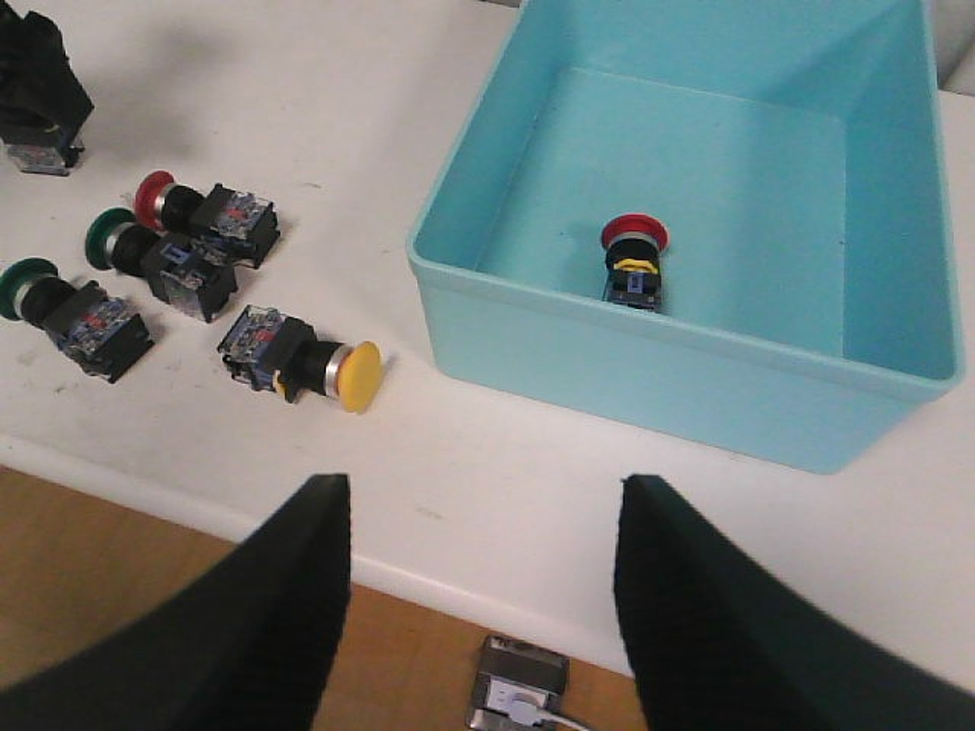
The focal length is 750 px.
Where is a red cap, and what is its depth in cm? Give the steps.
Position in the image: (645, 224)
Edges: (604, 229), (668, 234)
Apparent size = √((668 − 604)² + (234 − 229)²) = 64 px
True size ≈ 3.7 cm
Distance = focal length × true size / apparent size = 750 × 3.7 / 64 = 43.4 cm
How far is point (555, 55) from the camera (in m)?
0.556
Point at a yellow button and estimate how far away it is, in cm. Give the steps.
Position in the image: (360, 372)
Edges: (343, 407), (375, 344)
Apparent size = √((375 − 343)² + (407 − 344)²) = 71 px
True size ≈ 3.7 cm
Distance = focal length × true size / apparent size = 750 × 3.7 / 71 = 39.1 cm
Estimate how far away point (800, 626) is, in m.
0.073
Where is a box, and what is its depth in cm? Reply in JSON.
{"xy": [767, 125], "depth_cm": 54.5}
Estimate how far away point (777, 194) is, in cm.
50.6
